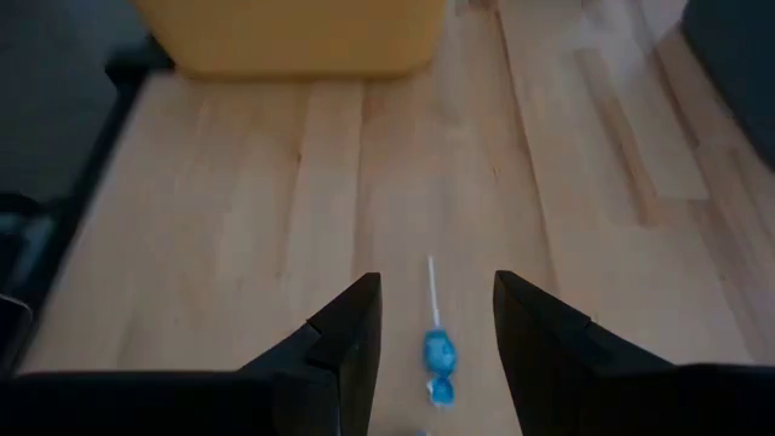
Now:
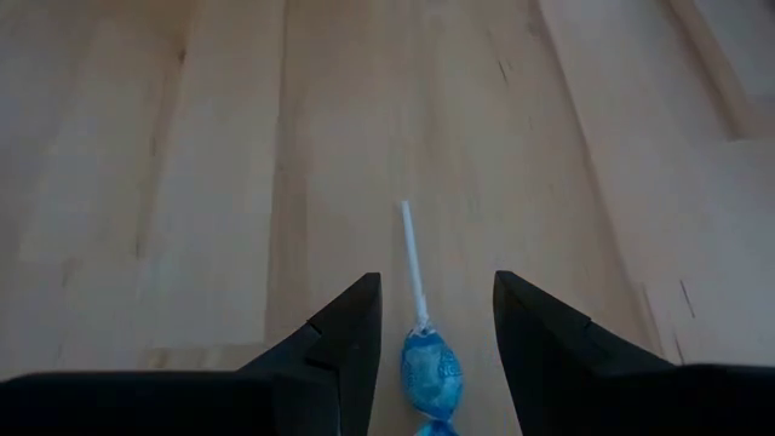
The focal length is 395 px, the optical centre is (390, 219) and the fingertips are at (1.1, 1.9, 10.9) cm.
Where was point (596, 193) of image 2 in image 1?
[548, 256]
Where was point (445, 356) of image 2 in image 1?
[446, 342]
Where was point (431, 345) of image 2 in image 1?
[440, 336]
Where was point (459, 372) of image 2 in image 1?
[454, 352]
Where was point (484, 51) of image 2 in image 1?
[483, 160]
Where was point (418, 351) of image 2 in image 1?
[433, 339]
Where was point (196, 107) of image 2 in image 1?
[308, 191]
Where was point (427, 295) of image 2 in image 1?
[440, 309]
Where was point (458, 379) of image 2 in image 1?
[453, 356]
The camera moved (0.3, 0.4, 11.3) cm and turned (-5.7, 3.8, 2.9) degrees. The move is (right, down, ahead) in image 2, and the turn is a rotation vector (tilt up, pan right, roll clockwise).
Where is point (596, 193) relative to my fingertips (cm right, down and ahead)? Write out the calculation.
Same point in image 1: (548, 256)
Lens distortion: small
With the camera's turn undone = (548, 256) rotated by (5.7, -3.8, -2.9) degrees = (519, 209)
Disparity in x = 519 - 596 = -77 px
Pixels from centre = 519 - 390 = 129 px
Depth = (focal length * move right - pixels from centre * move ahead) / disparity = (395 * 0.3 - 129 * 11.3) / (-77) = (118.5 - 1457.7) / (-77) = -1339.2 / (-77) = 17.4 cm
Right of the camera = (x - centre x) * depth / focal length = (596 - 390) * 17.4 / 395 = 9.1 cm
Down from the camera = (y - centre y) * depth / focal length = (193 - 219) * 17.4 / 395 = -1.1 cm
Offset = (right, down, depth) - fingertips = (9.1, -1.1, 17.4) - (1.1, 1.9, 10.9) = (8.0, -3.0, 6.5) cm
Would the fingertips close on that exact spot? no
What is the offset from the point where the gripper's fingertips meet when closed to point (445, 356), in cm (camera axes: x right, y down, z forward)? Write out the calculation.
Same point in image 1: (446, 342)
Lens distortion: small
With the camera's turn undone = (446, 342) rotated by (5.7, -3.8, -2.9) degrees = (423, 297)
Disparity in y = 297 - 356 = -59 px
Pixels from centre = 297 - 219 = 78 px
Depth = (focal length * move down - pixels from centre * move ahead) / disparity = (395 * 0.4 - 78 * 11.3) / (-59) = (158 - 881.4) / (-59) = -723.4 / (-59) = 12.3 cm
Right of the camera = (x - centre x) * depth / focal length = (445 - 390) * 12.3 / 395 = 1.7 cm
Down from the camera = (y - centre y) * depth / focal length = (356 - 219) * 12.3 / 395 = 4.3 cm
Offset = (right, down, depth) - fingertips = (1.7, 4.3, 12.3) - (1.1, 1.9, 10.9) = (0.6, 2.4, 1.4) cm
Would the fingertips close on that exact spot? no
